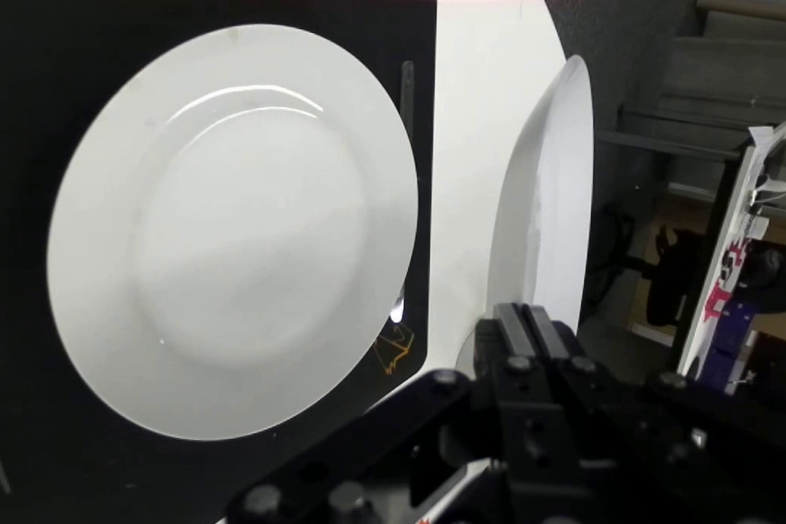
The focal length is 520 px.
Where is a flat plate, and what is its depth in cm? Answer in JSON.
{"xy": [238, 232], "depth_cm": 30.5}
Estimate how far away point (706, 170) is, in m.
3.457
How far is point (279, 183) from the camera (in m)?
0.316
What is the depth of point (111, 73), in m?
0.235
